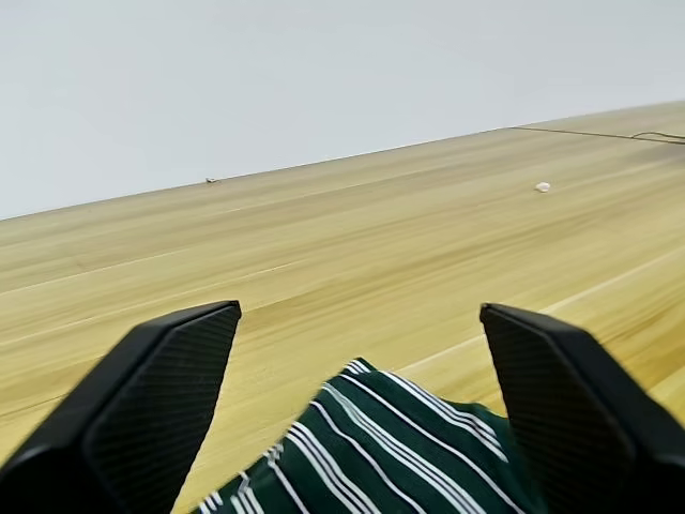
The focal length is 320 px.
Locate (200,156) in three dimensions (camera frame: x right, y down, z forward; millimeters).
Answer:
(-296, -244, 652)

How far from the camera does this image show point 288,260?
36.5 cm

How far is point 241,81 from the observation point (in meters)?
0.617

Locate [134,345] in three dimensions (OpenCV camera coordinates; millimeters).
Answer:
(-42, 13, 64)

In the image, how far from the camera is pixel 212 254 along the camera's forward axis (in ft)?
1.283

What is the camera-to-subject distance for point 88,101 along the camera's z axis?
538 millimetres

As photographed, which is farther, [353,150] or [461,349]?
[353,150]

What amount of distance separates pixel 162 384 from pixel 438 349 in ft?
0.674

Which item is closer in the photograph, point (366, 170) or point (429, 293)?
point (429, 293)

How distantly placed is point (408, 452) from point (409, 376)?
0.056m

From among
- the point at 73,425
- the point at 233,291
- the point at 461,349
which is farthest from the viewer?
the point at 233,291

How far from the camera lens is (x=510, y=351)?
80mm

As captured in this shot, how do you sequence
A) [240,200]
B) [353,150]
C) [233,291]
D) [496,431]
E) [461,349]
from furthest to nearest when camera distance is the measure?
[353,150]
[240,200]
[233,291]
[461,349]
[496,431]

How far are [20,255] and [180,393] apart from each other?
1.767 ft

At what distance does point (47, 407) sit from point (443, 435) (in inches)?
10.08

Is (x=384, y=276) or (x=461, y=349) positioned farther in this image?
(x=384, y=276)

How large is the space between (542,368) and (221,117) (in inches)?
28.20

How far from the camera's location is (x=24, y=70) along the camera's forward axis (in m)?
0.483

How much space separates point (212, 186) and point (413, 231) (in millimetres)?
441

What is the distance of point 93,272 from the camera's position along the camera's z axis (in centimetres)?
37.1

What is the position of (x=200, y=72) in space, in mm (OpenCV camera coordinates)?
(-265, -371, 583)

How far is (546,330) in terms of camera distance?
6.8 cm

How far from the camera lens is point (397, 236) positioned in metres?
0.401
